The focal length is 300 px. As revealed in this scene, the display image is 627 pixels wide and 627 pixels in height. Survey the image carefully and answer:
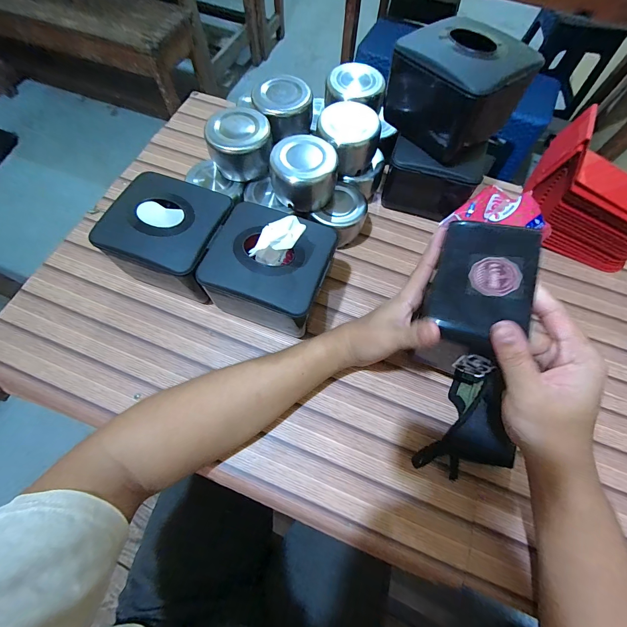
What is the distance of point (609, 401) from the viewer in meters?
0.35

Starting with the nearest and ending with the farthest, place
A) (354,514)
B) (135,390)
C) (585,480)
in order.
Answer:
(585,480)
(354,514)
(135,390)

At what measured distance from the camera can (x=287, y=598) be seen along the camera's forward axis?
0.39m

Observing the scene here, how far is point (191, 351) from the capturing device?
364 mm

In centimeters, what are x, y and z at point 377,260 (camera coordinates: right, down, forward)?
(9.1, -7.5, 42.0)

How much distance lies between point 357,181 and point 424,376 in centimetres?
28.2

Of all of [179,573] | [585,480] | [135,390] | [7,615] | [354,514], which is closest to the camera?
[7,615]

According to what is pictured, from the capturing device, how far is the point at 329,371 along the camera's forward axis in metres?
0.31

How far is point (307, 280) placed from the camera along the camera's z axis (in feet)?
1.00

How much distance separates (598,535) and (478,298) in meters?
0.19

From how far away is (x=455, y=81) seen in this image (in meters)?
0.30

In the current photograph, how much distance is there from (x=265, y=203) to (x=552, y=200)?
0.36 meters

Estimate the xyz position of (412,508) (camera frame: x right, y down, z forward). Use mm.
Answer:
(102, 201, 304)

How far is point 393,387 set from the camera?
1.157 feet

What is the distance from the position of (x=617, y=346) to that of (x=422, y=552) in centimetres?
35.3

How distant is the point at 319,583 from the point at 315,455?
8.22 inches

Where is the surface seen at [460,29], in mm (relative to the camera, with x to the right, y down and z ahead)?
(157, -304, 317)

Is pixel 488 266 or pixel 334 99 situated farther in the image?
pixel 334 99

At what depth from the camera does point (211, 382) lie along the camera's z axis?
0.29m

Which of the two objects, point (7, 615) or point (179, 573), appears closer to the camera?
point (7, 615)

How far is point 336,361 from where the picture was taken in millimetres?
311

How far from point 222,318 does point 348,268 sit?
18.2 centimetres

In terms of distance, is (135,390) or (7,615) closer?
(7,615)
